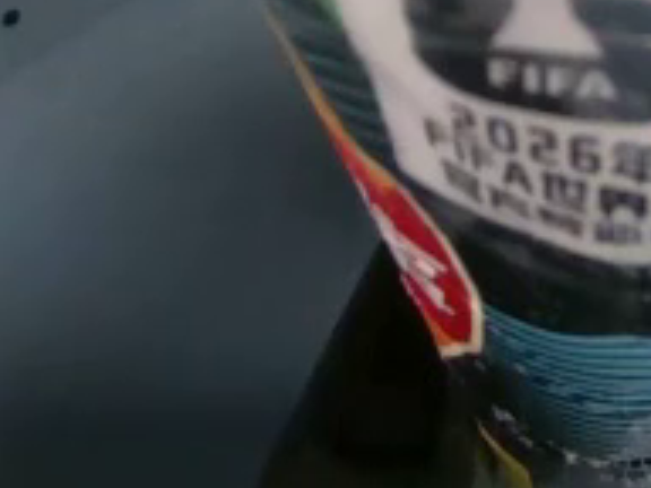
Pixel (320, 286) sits 11.7 in from the camera.
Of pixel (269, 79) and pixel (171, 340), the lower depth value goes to pixel (171, 340).
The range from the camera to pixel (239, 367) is 11.3 in.
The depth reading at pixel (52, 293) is 12.1 in.
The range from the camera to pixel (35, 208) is 12.7 in.
